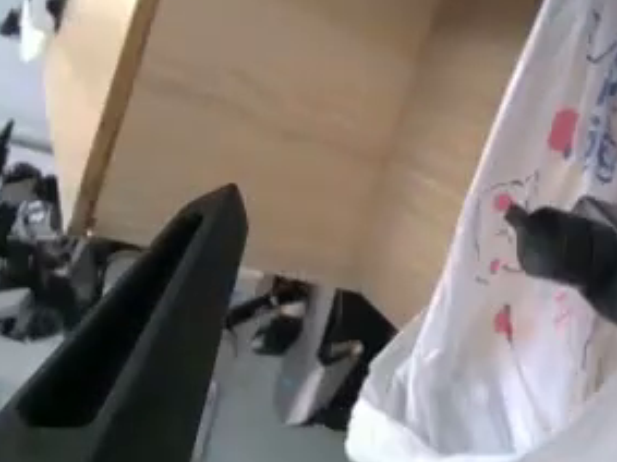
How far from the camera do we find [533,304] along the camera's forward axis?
0.395 metres

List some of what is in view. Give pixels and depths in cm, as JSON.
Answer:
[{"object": "bottle", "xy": [607, 262], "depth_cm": 30.3}]

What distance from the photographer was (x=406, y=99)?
0.710m

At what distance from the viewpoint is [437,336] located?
400 mm

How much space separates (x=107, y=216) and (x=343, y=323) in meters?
1.318

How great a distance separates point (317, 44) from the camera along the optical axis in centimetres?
66.1

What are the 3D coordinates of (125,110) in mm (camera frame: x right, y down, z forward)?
(-145, -100, 637)

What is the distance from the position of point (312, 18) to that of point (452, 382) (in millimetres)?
381

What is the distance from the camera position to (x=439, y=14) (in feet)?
2.260

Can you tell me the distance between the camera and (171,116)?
651mm

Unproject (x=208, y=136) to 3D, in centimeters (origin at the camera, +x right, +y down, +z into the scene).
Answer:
(-8.4, -8.4, 66.6)

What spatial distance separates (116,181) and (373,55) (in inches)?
10.06

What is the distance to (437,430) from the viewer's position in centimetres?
38.4

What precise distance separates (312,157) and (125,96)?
171 millimetres

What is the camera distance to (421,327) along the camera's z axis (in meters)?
0.418
